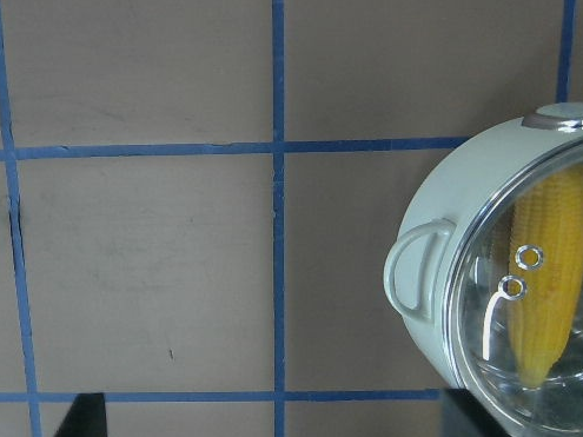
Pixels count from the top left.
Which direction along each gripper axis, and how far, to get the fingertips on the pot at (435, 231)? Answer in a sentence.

Relative to the jaws and in their own frame, the pot at (435, 231) is 12.9 cm to the right, 1.9 cm up and 21.1 cm forward.

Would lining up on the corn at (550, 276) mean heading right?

yes

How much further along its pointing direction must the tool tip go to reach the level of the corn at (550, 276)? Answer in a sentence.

Projected onto the approach axis, the distance from the fingertips to the corn at (550, 276) comes to 23.6 cm.

